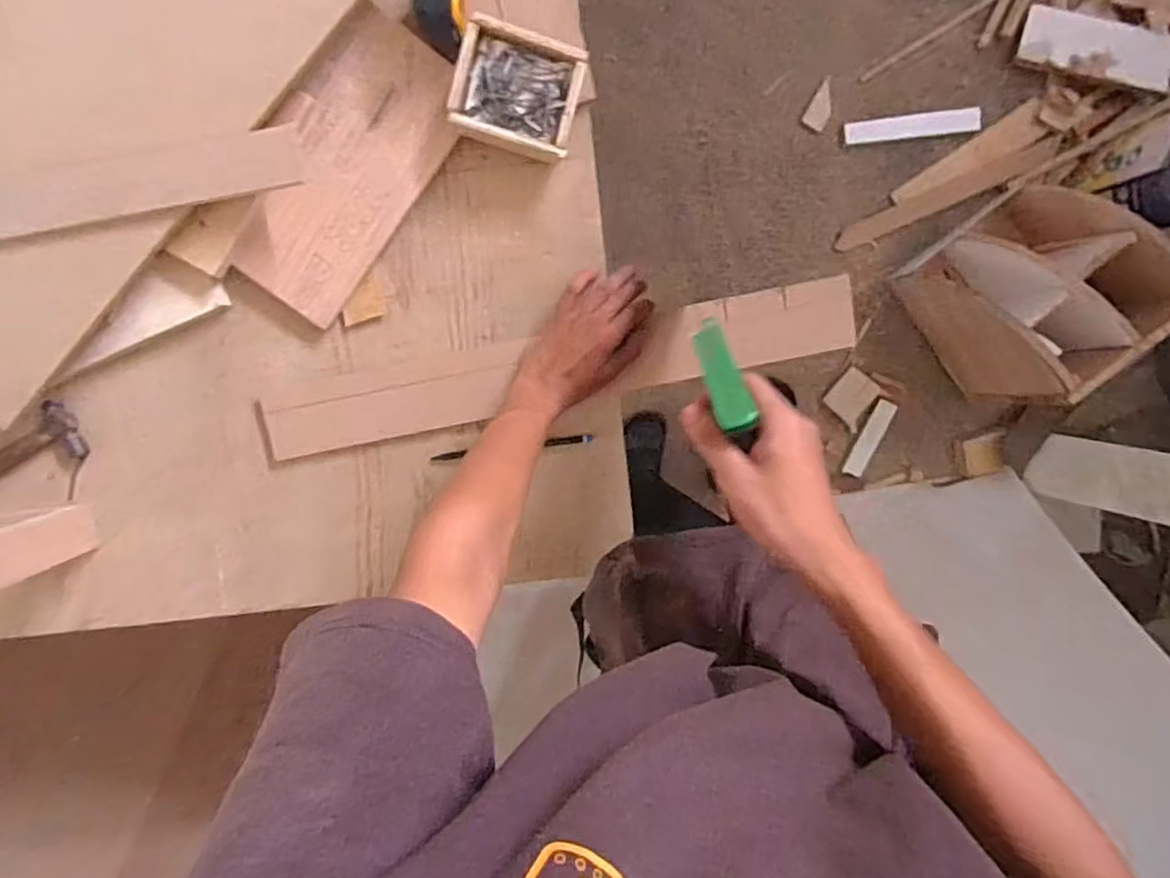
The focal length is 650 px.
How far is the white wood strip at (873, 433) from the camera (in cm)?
146.8
